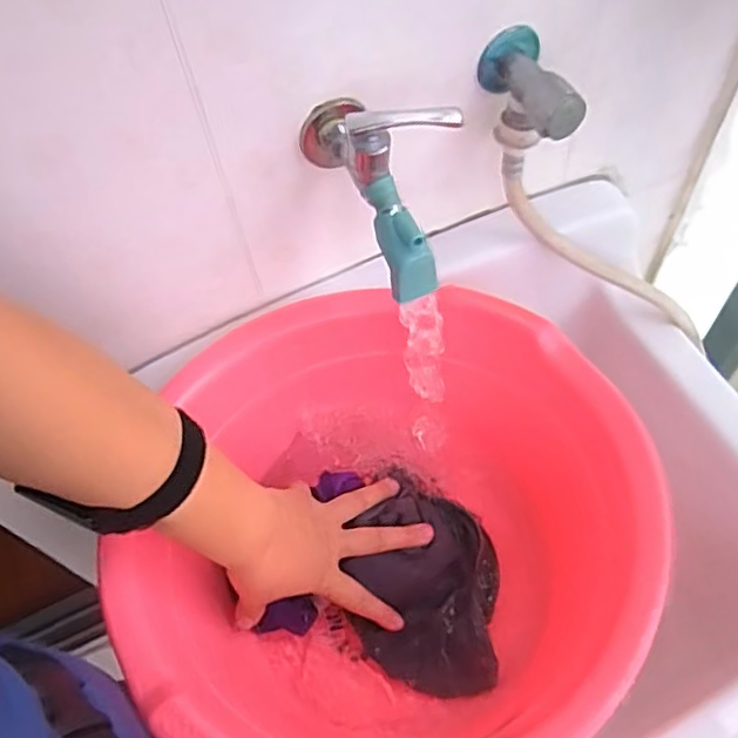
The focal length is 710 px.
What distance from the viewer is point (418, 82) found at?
50.0cm

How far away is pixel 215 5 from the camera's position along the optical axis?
1.352 feet

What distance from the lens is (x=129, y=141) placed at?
17.52 inches

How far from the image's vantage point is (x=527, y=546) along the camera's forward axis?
1.885 feet

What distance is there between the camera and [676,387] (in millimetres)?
669

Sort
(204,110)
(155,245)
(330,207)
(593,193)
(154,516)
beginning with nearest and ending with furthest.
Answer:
1. (154,516)
2. (204,110)
3. (155,245)
4. (330,207)
5. (593,193)

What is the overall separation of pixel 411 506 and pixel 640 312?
0.306m

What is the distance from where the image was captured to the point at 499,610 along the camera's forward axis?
1.853ft

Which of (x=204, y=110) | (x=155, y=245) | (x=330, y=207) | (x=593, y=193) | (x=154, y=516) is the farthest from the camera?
(x=593, y=193)

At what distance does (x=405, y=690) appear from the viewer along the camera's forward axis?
1.790 ft

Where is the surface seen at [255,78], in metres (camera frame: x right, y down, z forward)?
(-0.069, -0.179, 0.454)

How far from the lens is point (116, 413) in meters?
0.372

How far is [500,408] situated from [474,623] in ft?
0.573

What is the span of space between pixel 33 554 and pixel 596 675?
1.818 feet

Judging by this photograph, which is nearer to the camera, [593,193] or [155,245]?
[155,245]

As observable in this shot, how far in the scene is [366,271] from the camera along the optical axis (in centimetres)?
63.0

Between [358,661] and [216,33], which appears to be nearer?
[216,33]

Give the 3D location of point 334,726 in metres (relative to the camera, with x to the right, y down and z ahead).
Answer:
(-0.026, 0.274, 0.529)

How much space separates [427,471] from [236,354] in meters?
0.196

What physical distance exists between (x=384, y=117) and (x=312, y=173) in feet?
0.291

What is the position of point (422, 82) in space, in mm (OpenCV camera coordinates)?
(38, -198, 502)

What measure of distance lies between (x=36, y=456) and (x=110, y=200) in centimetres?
18.7

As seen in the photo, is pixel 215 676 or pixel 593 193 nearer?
pixel 215 676
